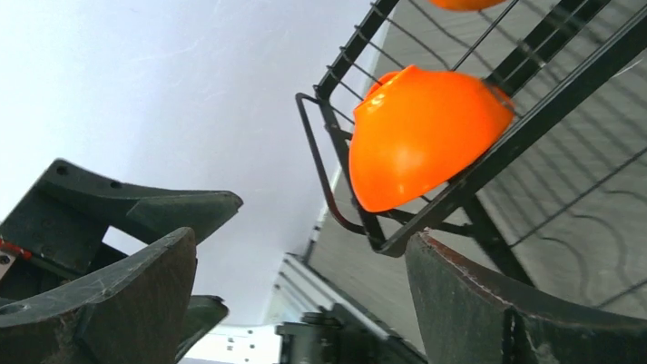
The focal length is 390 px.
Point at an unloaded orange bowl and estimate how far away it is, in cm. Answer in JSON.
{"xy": [432, 115], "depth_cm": 21.3}
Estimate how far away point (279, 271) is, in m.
0.860
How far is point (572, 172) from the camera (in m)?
0.389
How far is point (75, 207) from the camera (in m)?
0.243
